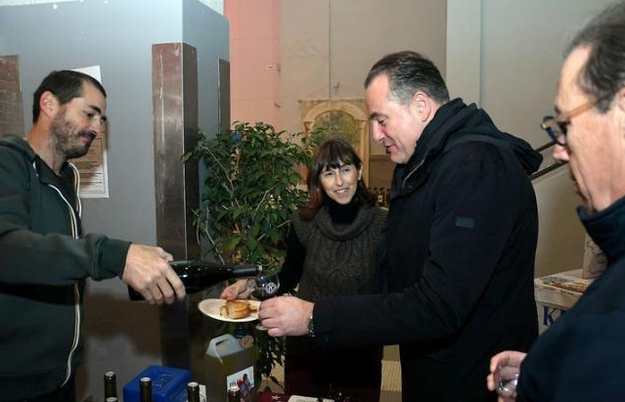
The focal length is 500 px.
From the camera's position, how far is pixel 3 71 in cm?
250

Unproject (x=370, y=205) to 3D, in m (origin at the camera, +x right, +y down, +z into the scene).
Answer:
(0.30, 0.02, 2.55)

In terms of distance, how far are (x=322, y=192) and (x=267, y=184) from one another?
0.97 feet

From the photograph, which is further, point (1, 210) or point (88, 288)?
point (88, 288)

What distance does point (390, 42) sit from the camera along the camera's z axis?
592cm

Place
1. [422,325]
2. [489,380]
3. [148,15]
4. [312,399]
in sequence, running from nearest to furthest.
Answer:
[489,380] < [422,325] < [312,399] < [148,15]

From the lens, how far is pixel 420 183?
1436 millimetres

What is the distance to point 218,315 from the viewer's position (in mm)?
1925

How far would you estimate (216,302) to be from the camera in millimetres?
2064

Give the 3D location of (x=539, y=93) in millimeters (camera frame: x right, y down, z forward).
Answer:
(2127, -1009, 4668)

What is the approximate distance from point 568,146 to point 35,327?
64.3 inches

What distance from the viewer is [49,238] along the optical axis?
4.25ft

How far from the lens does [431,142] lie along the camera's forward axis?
139cm

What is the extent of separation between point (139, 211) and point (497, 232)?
1.78 meters

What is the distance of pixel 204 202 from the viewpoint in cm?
255

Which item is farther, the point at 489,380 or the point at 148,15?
the point at 148,15

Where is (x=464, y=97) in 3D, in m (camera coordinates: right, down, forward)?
(1.47, -1.00, 4.80)

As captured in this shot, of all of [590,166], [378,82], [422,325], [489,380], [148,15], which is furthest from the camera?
[148,15]

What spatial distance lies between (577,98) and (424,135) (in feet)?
2.29

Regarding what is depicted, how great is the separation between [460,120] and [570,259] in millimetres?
3618

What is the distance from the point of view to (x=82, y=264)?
1.28 meters

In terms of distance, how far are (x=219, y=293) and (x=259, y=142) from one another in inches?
34.9

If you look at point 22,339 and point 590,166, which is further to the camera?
point 22,339
